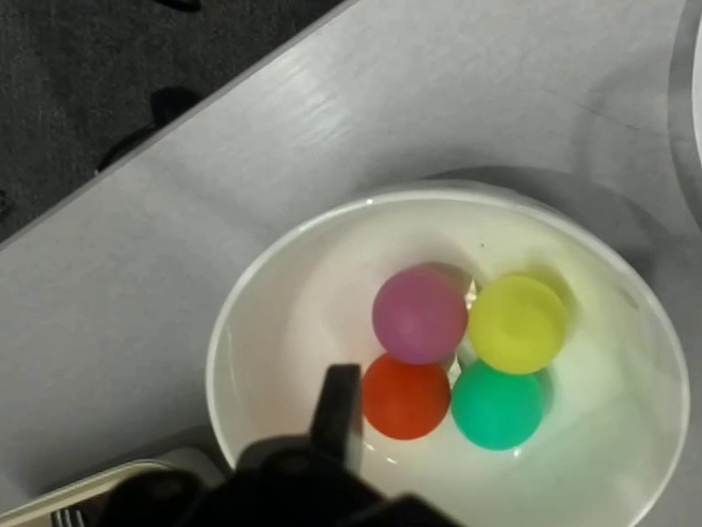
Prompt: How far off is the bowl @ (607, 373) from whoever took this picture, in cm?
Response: 30 cm

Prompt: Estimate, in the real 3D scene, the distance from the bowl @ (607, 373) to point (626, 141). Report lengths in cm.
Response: 10 cm

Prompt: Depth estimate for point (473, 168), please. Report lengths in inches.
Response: 12 in

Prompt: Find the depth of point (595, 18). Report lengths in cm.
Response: 27 cm

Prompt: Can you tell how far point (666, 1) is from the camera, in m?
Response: 0.26 m

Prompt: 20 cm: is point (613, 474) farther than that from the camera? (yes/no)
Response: yes

